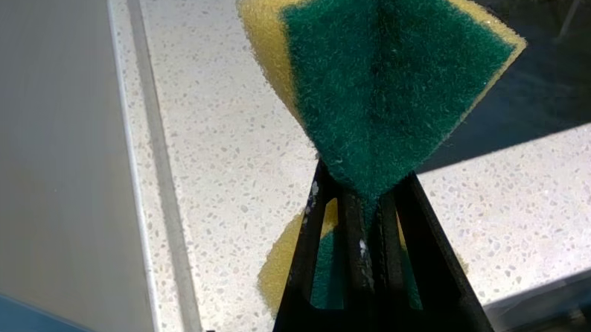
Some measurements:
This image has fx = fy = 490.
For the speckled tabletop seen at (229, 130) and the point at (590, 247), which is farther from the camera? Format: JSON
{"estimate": "speckled tabletop seen at (229, 130)"}
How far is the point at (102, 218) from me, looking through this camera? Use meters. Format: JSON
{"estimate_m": 0.258}
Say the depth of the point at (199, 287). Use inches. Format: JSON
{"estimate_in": 12.7}
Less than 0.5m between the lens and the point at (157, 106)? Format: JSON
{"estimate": true}
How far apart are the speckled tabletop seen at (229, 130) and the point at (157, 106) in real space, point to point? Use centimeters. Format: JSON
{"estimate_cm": 6.2}
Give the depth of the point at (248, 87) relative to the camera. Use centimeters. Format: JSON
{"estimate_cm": 40.0}
